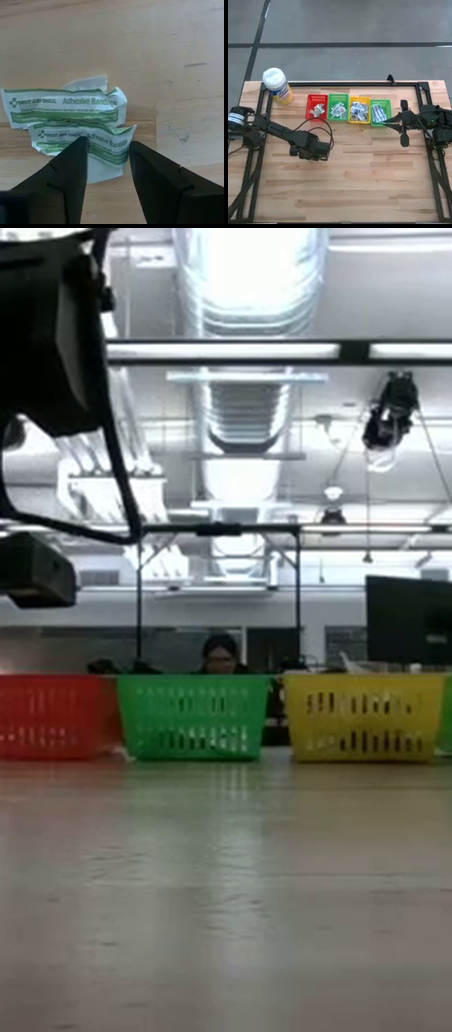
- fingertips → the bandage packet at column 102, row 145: 0.5 centimeters
